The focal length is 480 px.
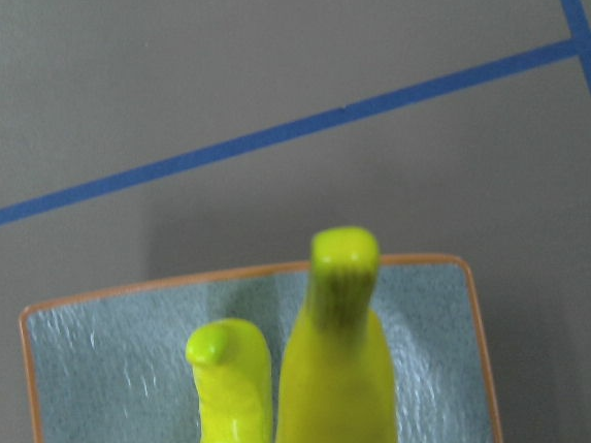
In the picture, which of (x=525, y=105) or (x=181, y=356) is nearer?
(x=181, y=356)

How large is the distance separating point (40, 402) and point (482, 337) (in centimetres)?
20.5

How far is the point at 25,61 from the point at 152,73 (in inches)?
3.34

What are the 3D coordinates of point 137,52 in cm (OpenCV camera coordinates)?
(-9.6, -10.3, 29.1)

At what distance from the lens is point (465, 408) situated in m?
0.204

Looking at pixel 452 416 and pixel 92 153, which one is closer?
pixel 452 416

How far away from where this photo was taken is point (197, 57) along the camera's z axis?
286mm

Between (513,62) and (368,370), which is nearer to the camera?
(368,370)

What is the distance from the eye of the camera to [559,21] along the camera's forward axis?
260 millimetres

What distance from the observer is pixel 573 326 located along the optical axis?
0.255 metres

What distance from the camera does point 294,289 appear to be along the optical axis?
8.48 inches

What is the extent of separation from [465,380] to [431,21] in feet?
0.628

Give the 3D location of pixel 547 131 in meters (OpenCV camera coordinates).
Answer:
(0.137, -0.049, 0.260)

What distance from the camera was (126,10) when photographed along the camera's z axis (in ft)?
0.958

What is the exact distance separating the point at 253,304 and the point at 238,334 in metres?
0.037

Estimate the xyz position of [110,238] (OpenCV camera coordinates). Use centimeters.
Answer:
(-11.2, 1.0, 29.1)

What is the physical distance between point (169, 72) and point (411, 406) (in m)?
0.226

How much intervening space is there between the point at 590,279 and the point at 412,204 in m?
0.101

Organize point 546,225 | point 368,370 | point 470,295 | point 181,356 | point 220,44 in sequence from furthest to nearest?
point 220,44 > point 546,225 > point 181,356 > point 470,295 > point 368,370

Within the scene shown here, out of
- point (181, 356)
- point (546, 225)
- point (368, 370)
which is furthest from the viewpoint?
point (546, 225)

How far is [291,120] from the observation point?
278 millimetres

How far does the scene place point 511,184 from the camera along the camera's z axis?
0.262m

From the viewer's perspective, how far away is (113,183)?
0.955 feet
